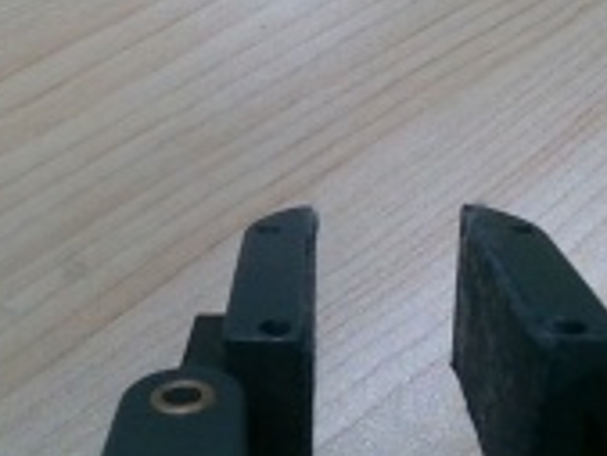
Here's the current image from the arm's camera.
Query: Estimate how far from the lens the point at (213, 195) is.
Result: 0.176 m or so.
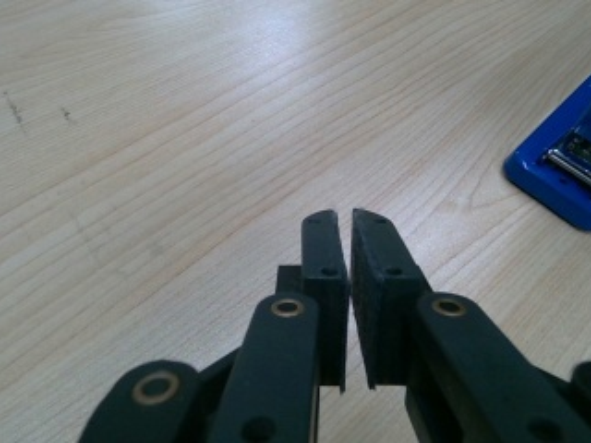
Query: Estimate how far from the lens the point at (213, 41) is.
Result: 0.241 m or so.
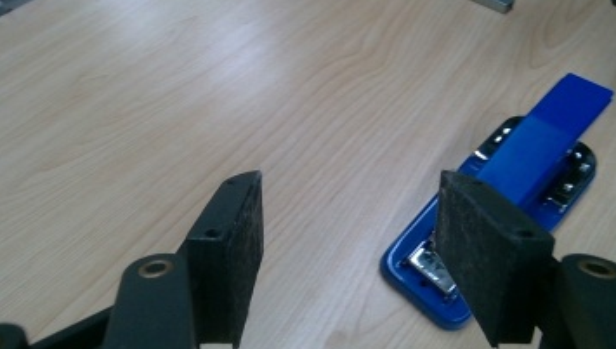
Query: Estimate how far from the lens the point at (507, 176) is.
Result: 0.168 m or so.
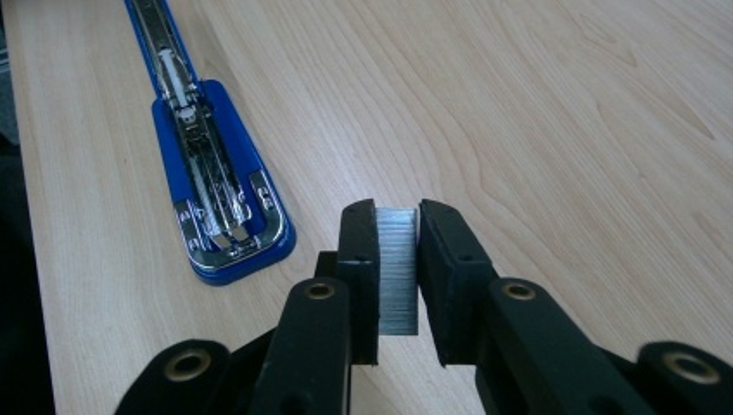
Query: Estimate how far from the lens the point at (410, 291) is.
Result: 0.099 m or so.
